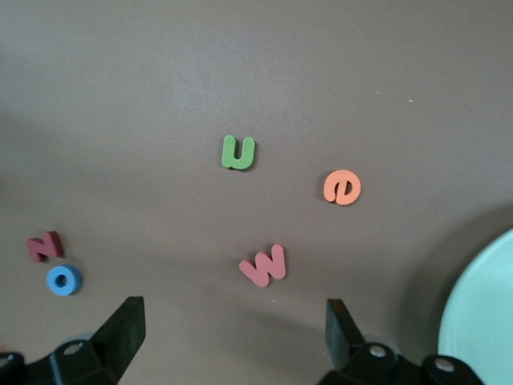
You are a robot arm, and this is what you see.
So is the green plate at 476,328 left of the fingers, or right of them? Right
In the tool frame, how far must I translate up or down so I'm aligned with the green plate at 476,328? 1.7 inches down
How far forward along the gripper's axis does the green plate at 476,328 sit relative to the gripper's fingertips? 1.9 inches
